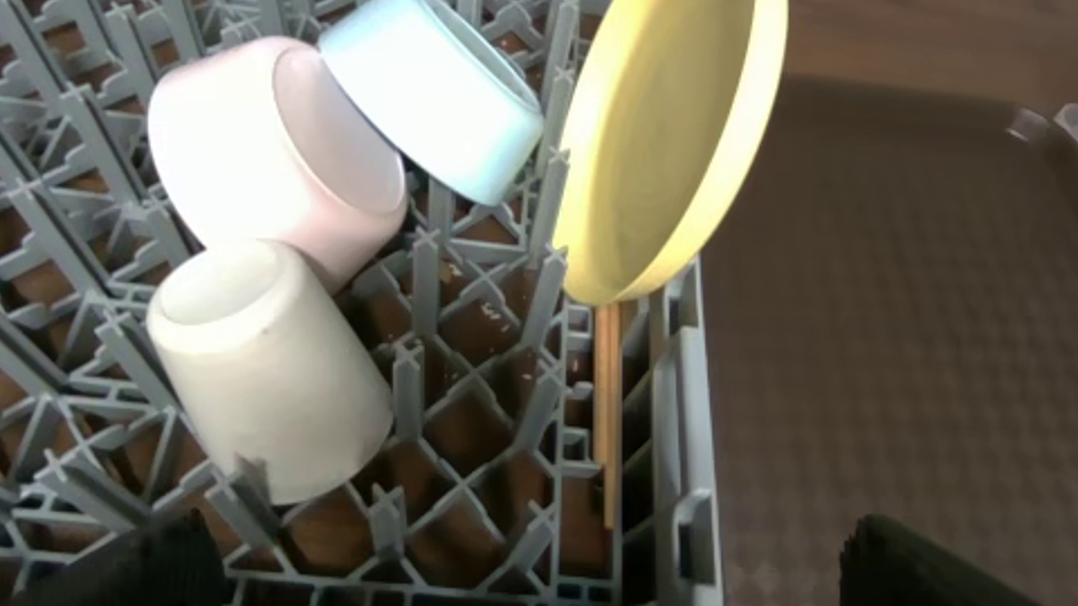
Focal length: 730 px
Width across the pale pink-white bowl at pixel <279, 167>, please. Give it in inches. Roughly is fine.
Around 4 inches.
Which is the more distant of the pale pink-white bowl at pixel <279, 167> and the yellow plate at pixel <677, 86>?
The yellow plate.
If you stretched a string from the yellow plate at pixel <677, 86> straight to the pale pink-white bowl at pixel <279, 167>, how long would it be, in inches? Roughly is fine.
Around 7 inches.
